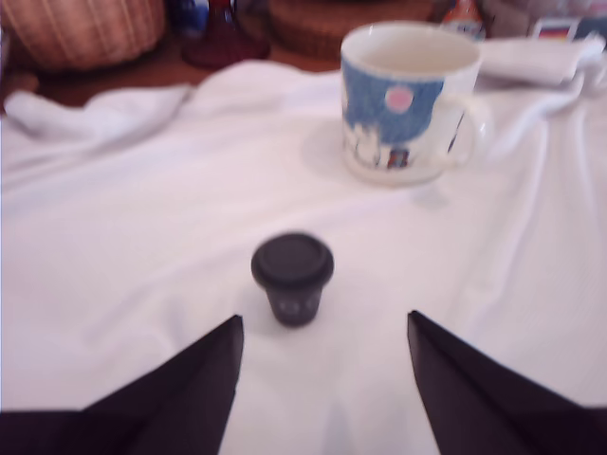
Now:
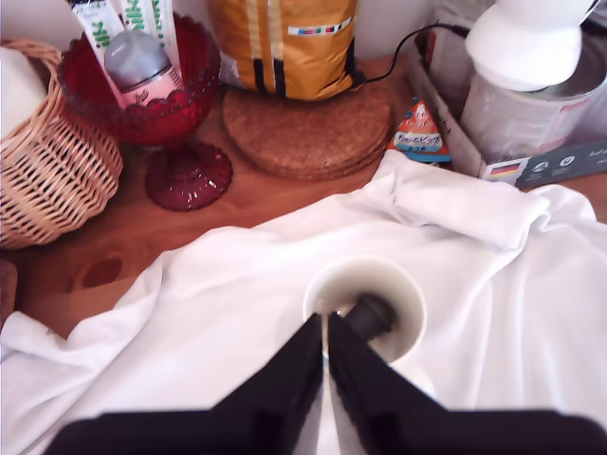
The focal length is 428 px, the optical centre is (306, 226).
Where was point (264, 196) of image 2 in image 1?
[299, 64]
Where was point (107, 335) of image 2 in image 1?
[121, 111]
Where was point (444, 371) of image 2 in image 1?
[496, 172]
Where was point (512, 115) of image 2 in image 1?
out of view
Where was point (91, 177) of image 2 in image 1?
[133, 1]
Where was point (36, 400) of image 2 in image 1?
[27, 159]
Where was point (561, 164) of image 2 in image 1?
out of view
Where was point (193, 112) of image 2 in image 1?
out of view
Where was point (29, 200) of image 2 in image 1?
out of view
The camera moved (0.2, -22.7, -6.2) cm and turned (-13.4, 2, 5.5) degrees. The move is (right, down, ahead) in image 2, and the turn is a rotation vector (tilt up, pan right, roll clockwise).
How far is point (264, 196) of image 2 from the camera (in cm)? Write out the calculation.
In image 1: (299, 64)
Lens distortion: small
Corrected for the turn = (299, 64) rotated by (13.4, -2, -5.5) degrees = (259, -62)
Parallax in y = -62 - 196 = -258 px
Pixels from centre = -62 - 226 = -288 px
Depth = (focal length · move down - pixels from centre · move ahead) / parallax = (428 · (-22.7) - (-288) · (-6.2)) / (-258) = (-9715.6 - 1785.6) / (-258) = -11501.2 / (-258) = 44.6 cm
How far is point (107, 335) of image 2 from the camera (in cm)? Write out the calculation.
In image 1: (121, 111)
Lens distortion: small
Corrected for the turn = (121, 111) rotated by (13.4, -2, -5.5) degrees = (68, 13)
Parallax in y = 13 - 335 = -322 px
Pixels from centre = 13 - 226 = -213 px
Depth = (focal length · move down - pixels from centre · move ahead) / parallax = (428 · (-22.7) - (-213) · (-6.2)) / (-322) = (-9715.6 - 1320.6) / (-322) = -11036.2 / (-322) = 34.3 cm
